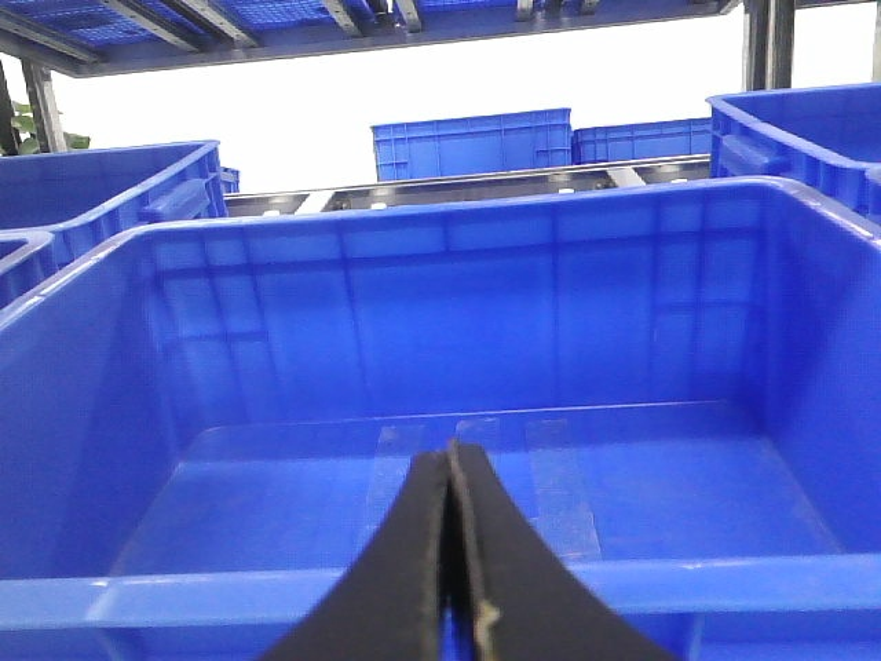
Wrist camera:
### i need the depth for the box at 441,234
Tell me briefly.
The camera is 44 centimeters from the box at 441,234.

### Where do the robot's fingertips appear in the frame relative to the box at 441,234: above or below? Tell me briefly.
The robot's fingertips appear below the box at 441,234 in the frame.

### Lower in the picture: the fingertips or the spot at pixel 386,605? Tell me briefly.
The spot at pixel 386,605 is lower in the picture.

